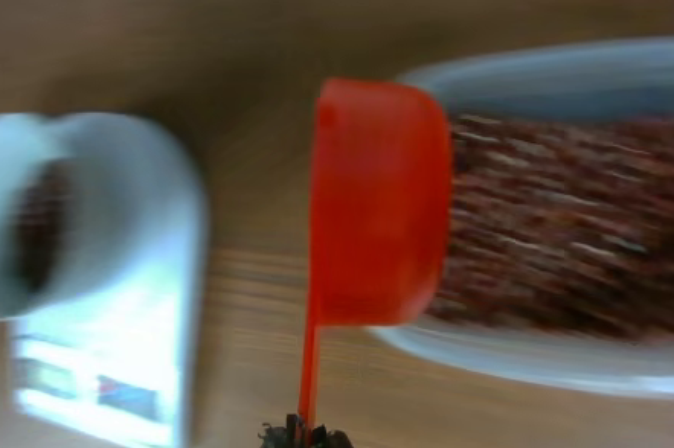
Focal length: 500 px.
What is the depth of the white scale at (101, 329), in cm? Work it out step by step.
Real span ~ 22.4 cm
Edges: (52, 421), (80, 114)
Apparent span = sqrt((80 - 52)**2 + (421 - 114)**2) = 308 px
Distance = focal length * real span / apparent span = 500 * 22.4 / 308 = 36.4 cm
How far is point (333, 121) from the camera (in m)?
0.100
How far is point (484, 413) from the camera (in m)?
0.255
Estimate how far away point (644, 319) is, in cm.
19.2
